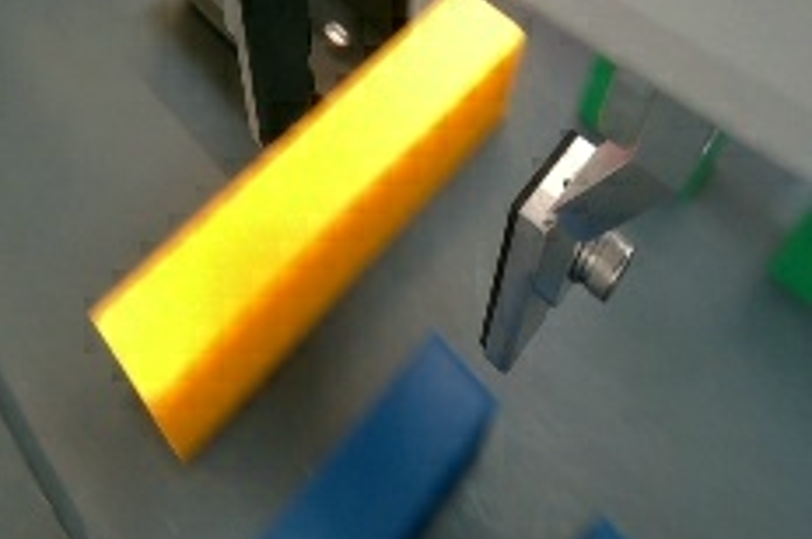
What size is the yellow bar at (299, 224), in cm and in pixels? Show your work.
True size ≈ 19.6 cm
Endpoints: (136, 388), (505, 19)
Size in pixels = sqrt((505 - 136)^2 + (388 - 19)^2) = 522 px
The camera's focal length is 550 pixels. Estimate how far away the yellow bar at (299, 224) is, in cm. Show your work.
Distance = focal length * true size / size in pixels = 550 * 19.6 / 522 = 20.7 cm
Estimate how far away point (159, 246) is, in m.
0.24
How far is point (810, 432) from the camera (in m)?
0.21
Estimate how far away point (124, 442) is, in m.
0.21
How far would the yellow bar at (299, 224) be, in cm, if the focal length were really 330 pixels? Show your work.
Distance = focal length * true size / size in pixels = 330 * 19.6 / 522 = 12.4 cm
